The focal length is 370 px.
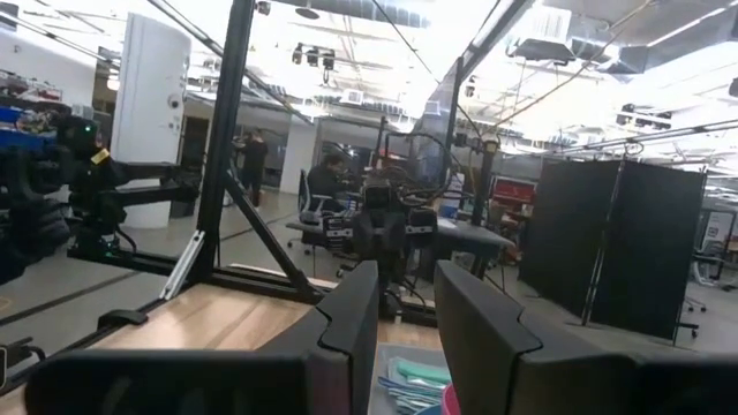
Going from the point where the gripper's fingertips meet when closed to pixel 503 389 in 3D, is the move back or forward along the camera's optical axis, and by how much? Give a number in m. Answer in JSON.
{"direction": "back", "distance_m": 0.045}

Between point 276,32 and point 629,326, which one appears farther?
point 276,32

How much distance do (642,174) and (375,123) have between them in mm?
2953

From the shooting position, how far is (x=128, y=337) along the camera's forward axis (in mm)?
525

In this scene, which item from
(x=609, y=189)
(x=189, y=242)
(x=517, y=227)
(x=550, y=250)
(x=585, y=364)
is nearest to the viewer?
(x=585, y=364)

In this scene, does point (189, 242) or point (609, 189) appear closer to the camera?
point (189, 242)

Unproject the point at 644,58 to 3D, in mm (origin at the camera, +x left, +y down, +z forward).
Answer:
(-3016, -1683, 4099)

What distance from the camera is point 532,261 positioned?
15.381 feet

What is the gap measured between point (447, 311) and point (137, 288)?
0.852 metres

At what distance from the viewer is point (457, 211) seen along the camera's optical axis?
5.705ft

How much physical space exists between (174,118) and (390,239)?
12.756ft

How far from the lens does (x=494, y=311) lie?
0.074 metres

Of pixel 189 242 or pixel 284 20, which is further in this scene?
pixel 284 20

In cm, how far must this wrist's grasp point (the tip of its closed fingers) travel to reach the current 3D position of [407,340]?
61.6

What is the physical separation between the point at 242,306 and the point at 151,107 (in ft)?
11.867

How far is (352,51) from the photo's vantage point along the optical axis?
15.591ft

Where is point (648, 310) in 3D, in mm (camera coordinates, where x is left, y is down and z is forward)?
(-2693, 969, 3600)

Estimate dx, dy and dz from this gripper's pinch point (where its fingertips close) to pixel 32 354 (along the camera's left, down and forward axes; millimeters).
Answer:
(389, 143, 308)

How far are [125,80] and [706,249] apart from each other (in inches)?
261.29

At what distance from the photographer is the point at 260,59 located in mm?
4872

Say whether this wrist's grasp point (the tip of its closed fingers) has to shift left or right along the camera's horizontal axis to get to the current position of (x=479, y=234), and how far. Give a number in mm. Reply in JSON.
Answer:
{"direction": "right", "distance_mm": 408}

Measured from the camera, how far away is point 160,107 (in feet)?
11.934

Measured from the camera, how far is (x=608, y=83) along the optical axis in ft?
14.929

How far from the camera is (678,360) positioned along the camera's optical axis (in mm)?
36

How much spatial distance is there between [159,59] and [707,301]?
22.752ft

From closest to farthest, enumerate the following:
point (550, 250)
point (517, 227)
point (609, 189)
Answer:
point (609, 189)
point (550, 250)
point (517, 227)

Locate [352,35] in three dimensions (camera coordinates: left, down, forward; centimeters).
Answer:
(23.0, -220.5, 470.3)
